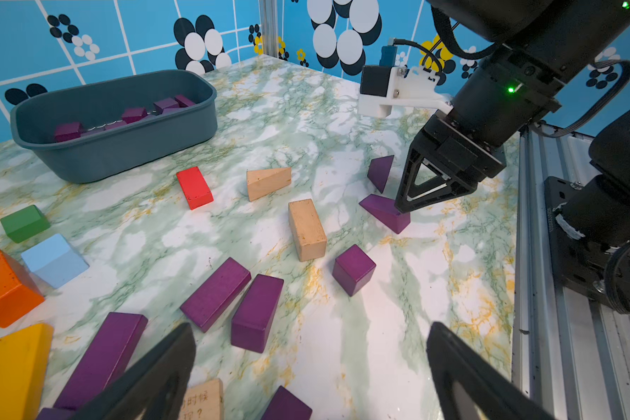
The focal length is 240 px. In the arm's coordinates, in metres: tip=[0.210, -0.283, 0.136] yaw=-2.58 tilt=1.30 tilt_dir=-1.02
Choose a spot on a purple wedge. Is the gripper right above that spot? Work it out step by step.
Purple wedge: pixel (385, 215)
Spot straight below the gripper: (299, 399)
Error right in the picture ≈ 0.104 m
Error up in the picture ≈ 0.169 m
Picture right, in the arm's axes = (cos(yaw), sin(yaw)) = (cos(-2.58), sin(-2.58)) = (-0.846, -0.533)
Picture up, in the arm's axes = (-sin(yaw), cos(yaw)) = (0.533, -0.846)
Move = error right · picture right + error up · picture up = 0.104 · (-0.846, -0.533) + 0.169 · (0.533, -0.846) = (0.002, -0.198) m
Target = tip + move = (0.210, -0.283) + (0.002, -0.198) = (0.212, -0.481) m
Length of the move = √(0.002² + (-0.198)²) = 0.198 m
Lined up (within 0.02 m)? 0.198 ≥ 0.02, so no
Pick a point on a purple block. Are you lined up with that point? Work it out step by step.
Purple block: pixel (284, 407)
Spot straight below the gripper: (299, 399)
Error right in the picture ≈ -0.010 m
Error up in the picture ≈ -0.004 m
Picture right, in the arm's axes = (cos(yaw), sin(yaw)) = (cos(-2.58), sin(-2.58)) = (-0.846, -0.533)
Picture up, in the arm's axes = (-sin(yaw), cos(yaw)) = (0.533, -0.846)
Move = error right · picture right + error up · picture up = -0.010 · (-0.846, -0.533) + (-0.004) · (0.533, -0.846) = (0.006, 0.009) m
Target = tip + move = (0.210, -0.283) + (0.006, 0.009) = (0.216, -0.274) m
Length of the move = √(0.006² + 0.009²) = 0.011 m
Lined up (within 0.02 m)? 0.011 < 0.02, so yes
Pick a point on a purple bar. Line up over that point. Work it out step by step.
Purple bar: pixel (257, 312)
Spot straight below the gripper: (299, 399)
Error right in the picture ≈ -0.037 m
Error up in the picture ≈ 0.053 m
Picture right, in the arm's axes = (cos(yaw), sin(yaw)) = (cos(-2.58), sin(-2.58)) = (-0.846, -0.533)
Picture up, in the arm's axes = (-sin(yaw), cos(yaw)) = (0.533, -0.846)
Move = error right · picture right + error up · picture up = -0.037 · (-0.846, -0.533) + 0.053 · (0.533, -0.846) = (0.060, -0.025) m
Target = tip + move = (0.210, -0.283) + (0.060, -0.025) = (0.270, -0.308) m
Length of the move = √(0.060² + (-0.025)²) = 0.065 m
Lined up already (within 0.02 m)? 0.065 ≥ 0.02, so no
